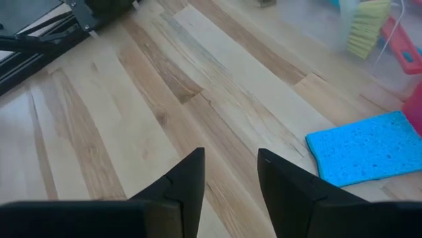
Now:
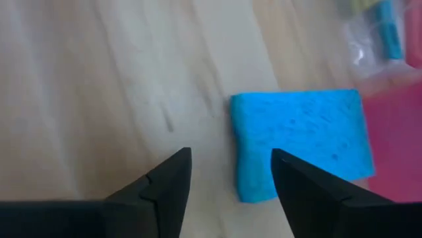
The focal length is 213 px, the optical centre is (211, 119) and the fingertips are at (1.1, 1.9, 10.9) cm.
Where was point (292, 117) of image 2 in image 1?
[346, 139]
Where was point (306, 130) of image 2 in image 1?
[358, 144]
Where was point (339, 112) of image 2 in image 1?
[384, 128]
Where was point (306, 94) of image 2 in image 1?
[355, 123]
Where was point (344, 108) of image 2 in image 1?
[388, 125]
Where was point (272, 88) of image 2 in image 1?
[330, 127]
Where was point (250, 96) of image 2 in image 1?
[314, 134]
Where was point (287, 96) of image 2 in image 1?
[340, 128]
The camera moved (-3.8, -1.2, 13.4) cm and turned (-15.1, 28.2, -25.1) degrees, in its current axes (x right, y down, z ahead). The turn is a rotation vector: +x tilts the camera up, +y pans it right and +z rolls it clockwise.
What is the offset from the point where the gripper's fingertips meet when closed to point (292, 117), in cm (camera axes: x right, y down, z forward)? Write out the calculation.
In image 1: (346, 139)
Lens distortion: small
Corrected for the turn = (346, 139) rotated by (15.1, -28.2, 25.1) degrees = (222, 110)
Parallax in x = 222 - 292 = -70 px
Pixels from centre = 222 - 211 = 11 px
Depth = (focal length · move right - pixels from centre · move ahead) / parallax = (213 · (-3.8) - 11 · 13.4) / (-70) = (-809.4 - 147.4) / (-70) = -956.8 / (-70) = 13.7 cm
Right of the camera = (x - centre x) · depth / focal length = (292 - 211) · 13.7 / 213 = 5.2 cm
Down from the camera = (y - centre y) · depth / focal length = (117 - 119) · 13.7 / 213 = -0.1 cm
Offset = (right, down, depth) - fingertips = (5.2, -0.1, 13.7) - (1.1, 1.9, 10.9) = (4.1, -2.0, 2.8) cm
Between the fingers? no
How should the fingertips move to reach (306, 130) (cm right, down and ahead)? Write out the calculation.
In image 1: (358, 144)
Lens distortion: small
Corrected for the turn = (358, 144) rotated by (15.1, -28.2, 25.1) degrees = (228, 118)
Parallax in x = 228 - 306 = -78 px
Pixels from centre = 228 - 211 = 17 px
Depth = (focal length · move right - pixels from centre · move ahead) / parallax = (213 · (-3.8) - 17 · 13.4) / (-78) = (-809.4 - 227.8) / (-78) = -1037.2 / (-78) = 13.3 cm
Right of the camera = (x - centre x) · depth / focal length = (306 - 211) · 13.3 / 213 = 5.9 cm
Down from the camera = (y - centre y) · depth / focal length = (130 - 119) · 13.3 / 213 = 0.7 cm
Offset = (right, down, depth) - fingertips = (5.9, 0.7, 13.3) - (1.1, 1.9, 10.9) = (4.8, -1.2, 2.4) cm
Between the fingers? no
